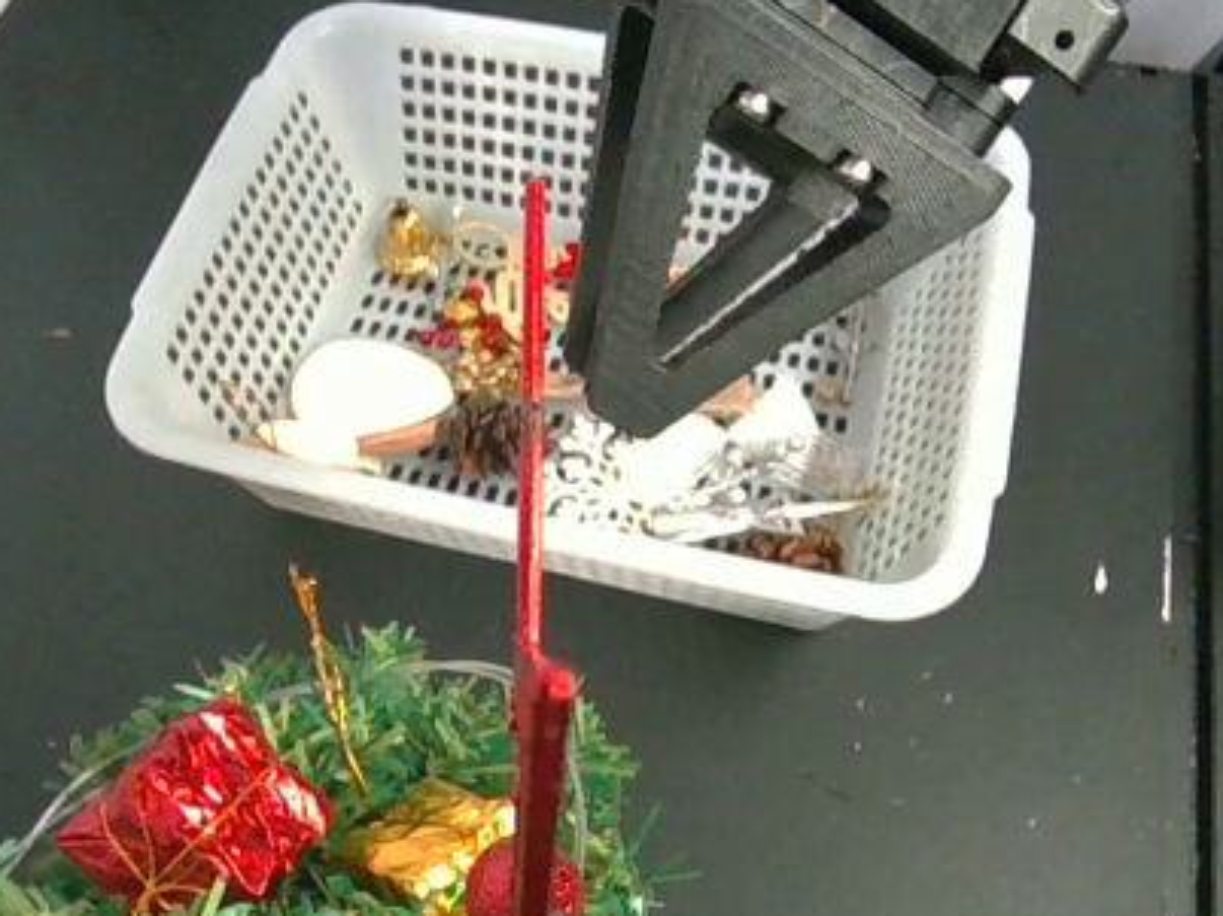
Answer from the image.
the red foil gift-box ornament seen at (205, 814) measured width: 0.037 m.
the red foil gift-box ornament seen at (205, 814) z distance from camera: 0.221 m.
